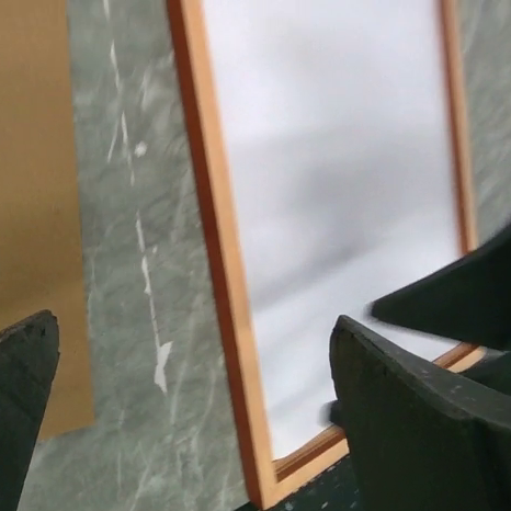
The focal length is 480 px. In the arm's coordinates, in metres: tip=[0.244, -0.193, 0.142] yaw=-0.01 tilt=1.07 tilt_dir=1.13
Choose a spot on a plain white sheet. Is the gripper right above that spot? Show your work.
Plain white sheet: pixel (328, 65)
Spot straight below the gripper: (51, 303)
Error right in the image ≈ 0.215 m
Error up in the image ≈ 0.190 m
Image right, in the arm's axes = (cos(yaw), sin(yaw)) = (cos(-0.01), sin(-0.01)) = (1.000, -0.010)
Image up, in the arm's axes = (-sin(yaw), cos(yaw)) = (0.010, 1.000)
Move = error right * image right + error up * image up = 0.215 * (1.000, -0.010) + 0.190 * (0.010, 1.000) = (0.217, 0.188) m
Target = tip + move = (0.244, -0.193) + (0.217, 0.188) = (0.461, -0.005) m
Distance to move = sqrt(0.217^2 + 0.188^2) = 0.287 m
Lined up (within 0.02 m)? 0.287 >= 0.02, so no
